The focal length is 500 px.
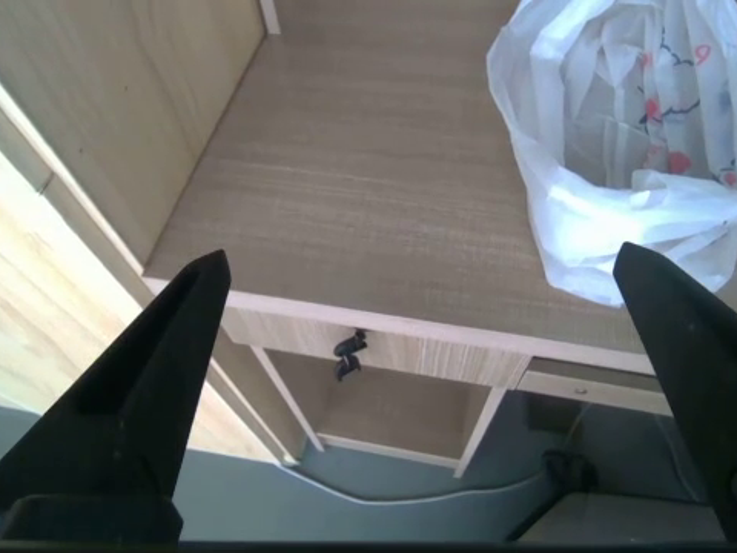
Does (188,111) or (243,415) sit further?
(243,415)

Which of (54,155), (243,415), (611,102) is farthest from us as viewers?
(243,415)

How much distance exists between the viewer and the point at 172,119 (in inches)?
15.83

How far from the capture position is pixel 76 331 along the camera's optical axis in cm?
48.3

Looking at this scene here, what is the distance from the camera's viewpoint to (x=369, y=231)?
402 mm

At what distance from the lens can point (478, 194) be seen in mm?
416

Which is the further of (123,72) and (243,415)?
(243,415)

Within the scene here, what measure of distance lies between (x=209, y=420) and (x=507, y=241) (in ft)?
1.700

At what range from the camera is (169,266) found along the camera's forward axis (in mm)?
392

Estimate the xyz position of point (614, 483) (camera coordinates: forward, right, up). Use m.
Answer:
(0.906, 0.452, -0.379)

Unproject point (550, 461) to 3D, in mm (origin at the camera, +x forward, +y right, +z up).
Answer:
(924, 339, -344)

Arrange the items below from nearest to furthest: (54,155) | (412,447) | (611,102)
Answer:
1. (54,155)
2. (611,102)
3. (412,447)

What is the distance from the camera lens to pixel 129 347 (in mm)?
91

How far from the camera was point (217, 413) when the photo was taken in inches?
26.46

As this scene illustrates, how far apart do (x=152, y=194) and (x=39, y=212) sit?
0.293 feet

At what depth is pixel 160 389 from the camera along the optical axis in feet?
0.298

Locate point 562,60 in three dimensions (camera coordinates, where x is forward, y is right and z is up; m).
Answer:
(0.475, 0.184, 0.204)

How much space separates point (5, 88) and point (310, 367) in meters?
0.581

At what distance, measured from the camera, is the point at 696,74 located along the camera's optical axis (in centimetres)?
41.5

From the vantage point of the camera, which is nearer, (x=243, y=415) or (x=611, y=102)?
(x=611, y=102)

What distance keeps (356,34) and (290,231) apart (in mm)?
247

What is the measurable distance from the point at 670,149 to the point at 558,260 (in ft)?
0.563

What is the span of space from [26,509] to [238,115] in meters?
0.458
